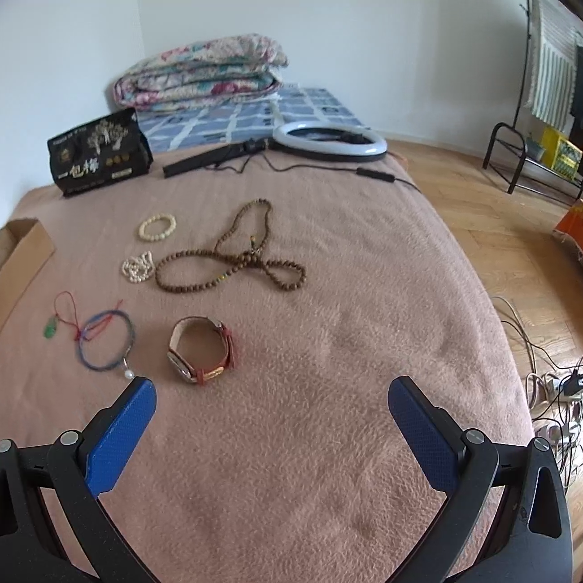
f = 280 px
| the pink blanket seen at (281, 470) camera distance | 17.1 centimetres |
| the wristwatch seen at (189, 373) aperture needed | 5.5 centimetres |
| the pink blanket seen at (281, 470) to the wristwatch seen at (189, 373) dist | 10.3 centimetres |
